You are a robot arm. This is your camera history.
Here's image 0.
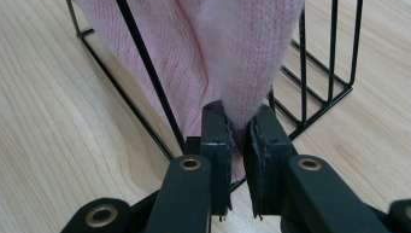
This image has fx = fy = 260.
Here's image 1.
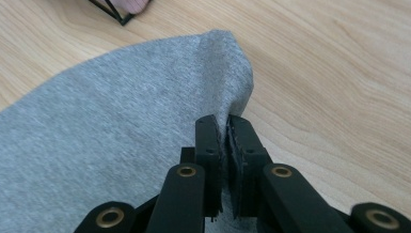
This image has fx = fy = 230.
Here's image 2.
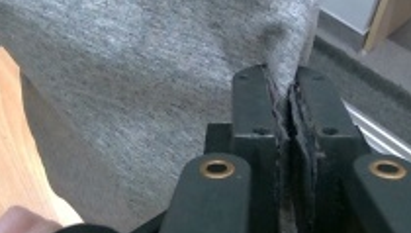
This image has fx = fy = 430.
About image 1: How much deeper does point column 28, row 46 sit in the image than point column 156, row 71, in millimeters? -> Relative to the camera, point column 28, row 46 is deeper than point column 156, row 71 by 29 millimetres.
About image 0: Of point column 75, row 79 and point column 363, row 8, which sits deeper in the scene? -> Between point column 75, row 79 and point column 363, row 8, the more distant from the lens is point column 363, row 8.
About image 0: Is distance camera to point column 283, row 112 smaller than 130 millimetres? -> No
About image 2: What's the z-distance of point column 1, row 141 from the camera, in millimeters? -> Point column 1, row 141 has a depth from the camera of 480 millimetres.
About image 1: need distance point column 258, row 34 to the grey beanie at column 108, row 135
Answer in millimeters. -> As the crow flies, point column 258, row 34 to the grey beanie at column 108, row 135 is 142 millimetres.
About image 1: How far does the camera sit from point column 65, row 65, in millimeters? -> The z-distance from the camera to point column 65, row 65 is 194 millimetres.
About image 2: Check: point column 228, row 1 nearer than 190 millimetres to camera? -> Yes
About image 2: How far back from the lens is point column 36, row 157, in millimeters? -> The estimated depth of point column 36, row 157 from the camera is 466 millimetres.
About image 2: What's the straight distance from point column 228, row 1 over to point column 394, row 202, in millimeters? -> The actual distance between point column 228, row 1 and point column 394, row 202 is close to 63 millimetres.
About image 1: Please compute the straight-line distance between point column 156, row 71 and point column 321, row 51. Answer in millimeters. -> The real-world distance between point column 156, row 71 and point column 321, row 51 is approximately 131 millimetres.
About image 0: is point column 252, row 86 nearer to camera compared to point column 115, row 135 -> Yes
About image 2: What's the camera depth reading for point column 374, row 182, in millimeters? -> Looking through the camera, point column 374, row 182 is about 65 millimetres away.
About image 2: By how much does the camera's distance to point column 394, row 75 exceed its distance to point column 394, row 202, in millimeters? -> Point column 394, row 75 sits deeper in the scene than point column 394, row 202, by 1363 millimetres.
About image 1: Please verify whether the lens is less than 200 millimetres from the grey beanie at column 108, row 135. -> Yes
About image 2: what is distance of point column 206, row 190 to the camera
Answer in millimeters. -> Point column 206, row 190 sits 66 millimetres from the camera.
